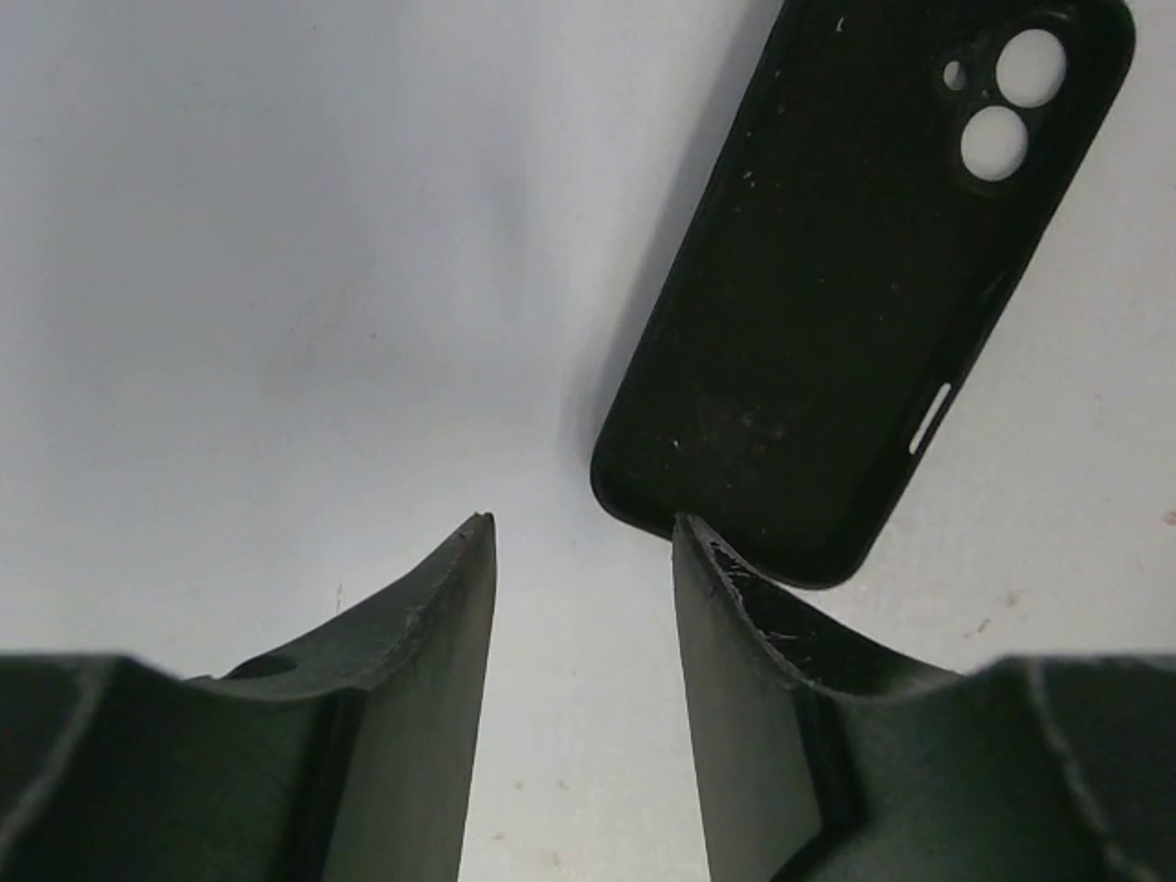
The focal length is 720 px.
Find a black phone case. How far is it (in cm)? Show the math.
Position in the image: (848, 271)
Edge pixels: (708, 191), (998, 315)
Apparent span = √((998 − 708)² + (315 − 191)²) = 315 px
Actual span ≈ 7.8 cm
Distance from the camera = focal length × actual span ÷ apparent span = 720 × 7.8 ÷ 315 = 17.8 cm
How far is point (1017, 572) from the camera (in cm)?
19.6
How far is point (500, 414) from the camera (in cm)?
18.6
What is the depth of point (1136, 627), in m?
0.199
